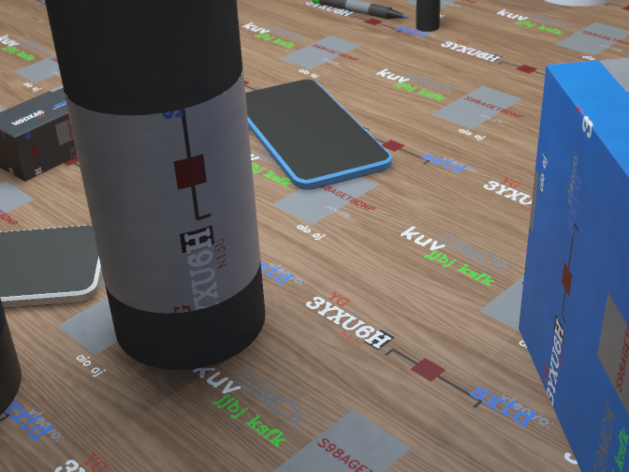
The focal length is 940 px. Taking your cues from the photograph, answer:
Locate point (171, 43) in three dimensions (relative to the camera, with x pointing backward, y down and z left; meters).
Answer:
(-0.407, -0.084, 0.062)

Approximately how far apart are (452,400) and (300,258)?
0.497ft

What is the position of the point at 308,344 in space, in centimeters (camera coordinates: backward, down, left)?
(-52.3, 6.0, 0.3)

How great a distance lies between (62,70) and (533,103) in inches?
16.99

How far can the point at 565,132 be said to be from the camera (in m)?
0.418

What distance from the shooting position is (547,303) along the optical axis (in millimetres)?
469

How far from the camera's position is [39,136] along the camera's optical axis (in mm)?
679

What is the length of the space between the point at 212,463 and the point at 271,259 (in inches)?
6.62

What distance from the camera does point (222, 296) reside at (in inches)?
19.35

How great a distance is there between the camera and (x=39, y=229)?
0.616m

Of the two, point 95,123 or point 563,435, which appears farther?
point 563,435

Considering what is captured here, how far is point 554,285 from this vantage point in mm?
454

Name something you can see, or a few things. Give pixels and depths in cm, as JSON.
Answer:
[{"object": "phone", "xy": [313, 135], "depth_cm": 70.7}]

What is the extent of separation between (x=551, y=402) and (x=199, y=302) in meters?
0.186

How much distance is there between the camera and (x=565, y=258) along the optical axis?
1.424 feet

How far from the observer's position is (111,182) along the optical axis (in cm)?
44.7
